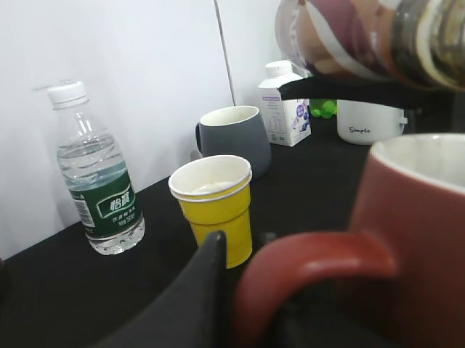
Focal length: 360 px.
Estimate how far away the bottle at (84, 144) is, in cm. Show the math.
Real size ≈ 17.1 cm
Edges: (65, 85), (121, 252)
Apparent size = √((121 − 65)² + (252 − 85)²) = 176 px
Depth = focal length × real size / apparent size = 360 × 17.1 / 176 = 35.0 cm
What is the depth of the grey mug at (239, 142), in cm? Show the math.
Real size ≈ 9.0 cm
Edges: (201, 153), (267, 136)
Apparent size = √((267 − 201)² + (153 − 136)²) = 68 px
Depth = focal length × real size / apparent size = 360 × 9.0 / 68 = 47.6 cm
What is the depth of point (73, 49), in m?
0.413
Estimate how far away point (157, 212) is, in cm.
43.1
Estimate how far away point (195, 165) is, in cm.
33.6
